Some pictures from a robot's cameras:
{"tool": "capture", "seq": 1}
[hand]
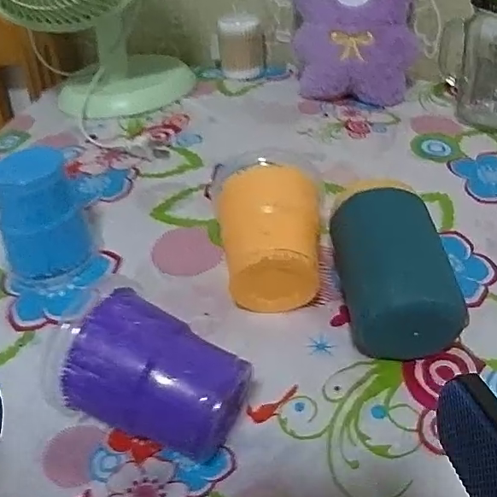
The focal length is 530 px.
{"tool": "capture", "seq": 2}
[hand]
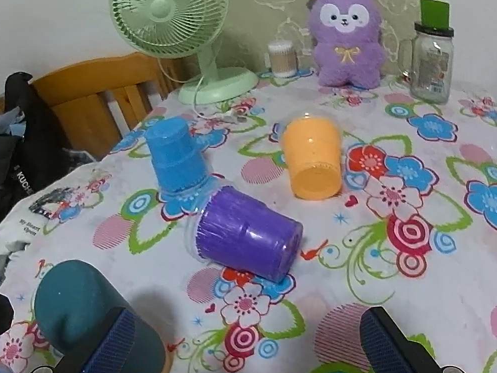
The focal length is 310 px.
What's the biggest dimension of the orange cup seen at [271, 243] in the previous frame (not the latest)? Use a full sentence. Tip to tip, the orange cup seen at [271, 243] in the previous frame (not the latest) measures about 9.7 cm.
